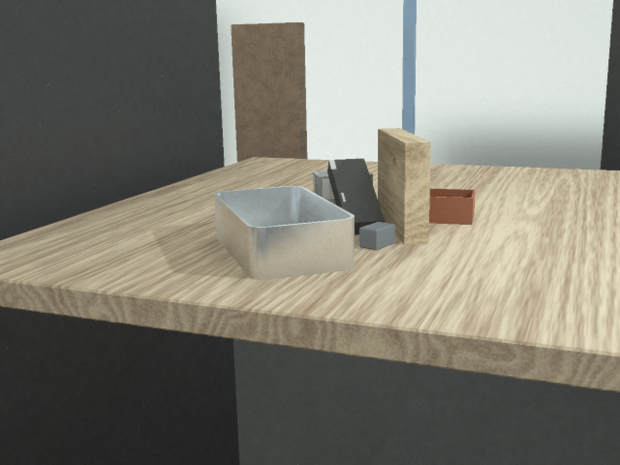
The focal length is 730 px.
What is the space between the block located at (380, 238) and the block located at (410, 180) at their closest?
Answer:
Approximately 0.9 centimeters.
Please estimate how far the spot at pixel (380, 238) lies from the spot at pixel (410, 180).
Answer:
Approximately 7.1 centimeters.
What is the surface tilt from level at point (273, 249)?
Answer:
Approximately 90 degrees.
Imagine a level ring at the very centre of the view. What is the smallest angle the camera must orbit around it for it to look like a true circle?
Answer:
Approximately 76 degrees.
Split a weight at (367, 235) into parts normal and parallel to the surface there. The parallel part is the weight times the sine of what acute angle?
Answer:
Approximately 89 degrees.
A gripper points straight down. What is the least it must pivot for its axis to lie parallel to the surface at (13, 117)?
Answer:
Approximately 0 degrees.
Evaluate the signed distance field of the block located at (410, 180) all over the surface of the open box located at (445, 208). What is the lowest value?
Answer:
Approximately 0.9 centimeters.
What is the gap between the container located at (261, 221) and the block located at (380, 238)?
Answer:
Approximately 2.9 centimeters.
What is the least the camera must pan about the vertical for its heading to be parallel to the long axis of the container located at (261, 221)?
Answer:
Approximately 18 degrees.
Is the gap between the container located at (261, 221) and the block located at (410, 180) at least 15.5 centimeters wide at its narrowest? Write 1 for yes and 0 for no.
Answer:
0
